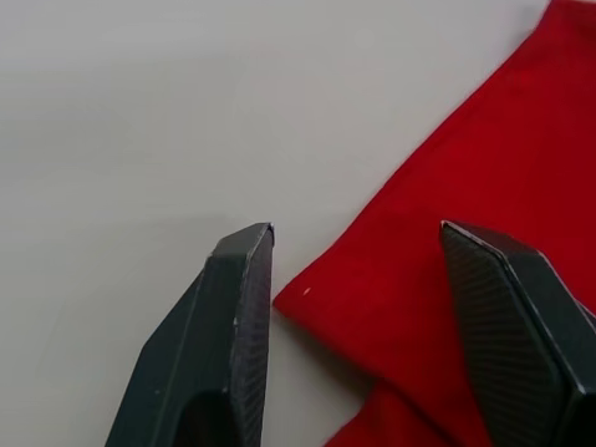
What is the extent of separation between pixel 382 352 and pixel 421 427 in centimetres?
1.4

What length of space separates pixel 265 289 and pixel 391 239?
0.109 ft

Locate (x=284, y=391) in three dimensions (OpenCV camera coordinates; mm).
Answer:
(-3, 32, 96)

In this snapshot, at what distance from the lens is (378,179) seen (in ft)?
0.39

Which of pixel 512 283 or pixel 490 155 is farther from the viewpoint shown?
pixel 490 155

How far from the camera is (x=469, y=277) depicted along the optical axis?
0.08m

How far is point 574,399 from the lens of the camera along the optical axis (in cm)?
5.7

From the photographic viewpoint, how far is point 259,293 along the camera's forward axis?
7.8 centimetres

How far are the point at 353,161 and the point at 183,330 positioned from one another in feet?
0.23

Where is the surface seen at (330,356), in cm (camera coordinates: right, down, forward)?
(0.6, 2.5, 9.4)

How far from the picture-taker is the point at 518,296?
0.220 feet

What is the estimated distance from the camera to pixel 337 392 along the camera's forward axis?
0.09 meters

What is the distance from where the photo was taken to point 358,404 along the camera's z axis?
9.1 cm

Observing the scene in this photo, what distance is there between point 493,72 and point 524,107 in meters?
0.02

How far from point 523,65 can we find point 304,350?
3.79 inches

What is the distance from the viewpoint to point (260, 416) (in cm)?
7.3

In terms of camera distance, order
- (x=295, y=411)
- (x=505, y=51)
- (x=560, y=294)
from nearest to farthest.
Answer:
1. (x=560, y=294)
2. (x=295, y=411)
3. (x=505, y=51)

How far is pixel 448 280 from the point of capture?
8.7 cm

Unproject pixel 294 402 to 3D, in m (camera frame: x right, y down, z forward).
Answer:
(-0.001, 0.034, 0.095)

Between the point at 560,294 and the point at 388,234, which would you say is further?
the point at 388,234

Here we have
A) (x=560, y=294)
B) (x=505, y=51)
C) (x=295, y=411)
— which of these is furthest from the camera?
(x=505, y=51)

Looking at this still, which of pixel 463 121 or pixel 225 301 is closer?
pixel 225 301
